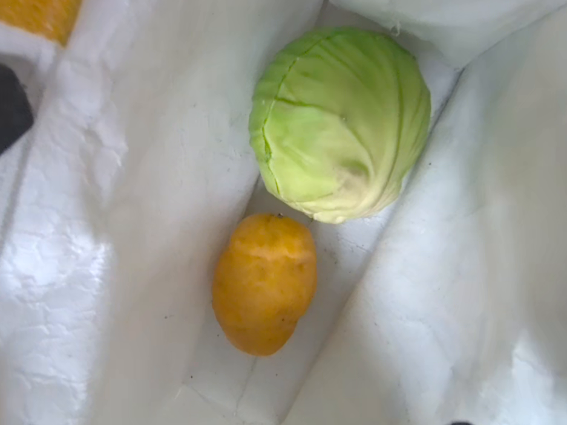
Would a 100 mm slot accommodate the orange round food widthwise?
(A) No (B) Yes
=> (B) Yes
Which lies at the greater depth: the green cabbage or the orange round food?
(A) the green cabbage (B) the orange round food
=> (B) the orange round food
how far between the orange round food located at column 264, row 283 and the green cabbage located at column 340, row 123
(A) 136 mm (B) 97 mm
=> (B) 97 mm
